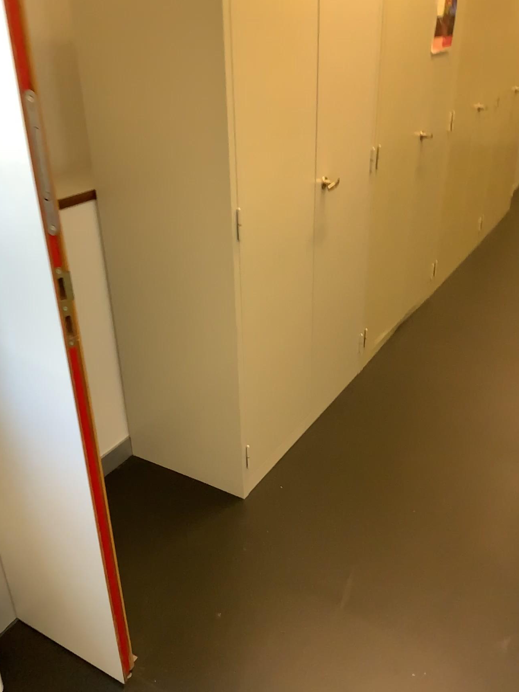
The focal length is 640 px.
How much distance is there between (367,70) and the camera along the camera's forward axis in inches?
90.6

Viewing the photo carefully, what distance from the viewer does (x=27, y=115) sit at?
99cm

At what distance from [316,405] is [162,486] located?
0.70 metres

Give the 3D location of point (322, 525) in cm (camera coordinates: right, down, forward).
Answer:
(20, 57, 206)

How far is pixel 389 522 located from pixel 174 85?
4.76 ft

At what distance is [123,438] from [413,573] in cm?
112

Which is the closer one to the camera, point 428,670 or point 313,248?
point 428,670

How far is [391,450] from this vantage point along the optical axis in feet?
7.85

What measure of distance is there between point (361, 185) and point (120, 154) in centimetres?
102

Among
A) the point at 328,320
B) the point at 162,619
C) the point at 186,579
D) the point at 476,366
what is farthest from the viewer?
the point at 476,366

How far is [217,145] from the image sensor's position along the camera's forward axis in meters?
1.66

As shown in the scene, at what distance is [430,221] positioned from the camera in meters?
3.42

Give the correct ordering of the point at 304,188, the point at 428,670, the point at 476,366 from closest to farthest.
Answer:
the point at 428,670 → the point at 304,188 → the point at 476,366

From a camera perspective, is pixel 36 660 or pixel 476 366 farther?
pixel 476 366

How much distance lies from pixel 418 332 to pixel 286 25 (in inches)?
73.5

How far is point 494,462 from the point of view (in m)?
2.32

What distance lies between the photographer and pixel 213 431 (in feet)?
6.97

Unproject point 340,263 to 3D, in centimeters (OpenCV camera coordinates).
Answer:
(31, -32, 247)

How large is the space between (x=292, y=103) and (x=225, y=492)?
1.28 meters

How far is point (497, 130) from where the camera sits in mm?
4407

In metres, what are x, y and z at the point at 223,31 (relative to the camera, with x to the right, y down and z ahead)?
(-0.09, -0.76, 1.53)

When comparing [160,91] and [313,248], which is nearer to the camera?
[160,91]

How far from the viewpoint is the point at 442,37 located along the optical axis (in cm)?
298
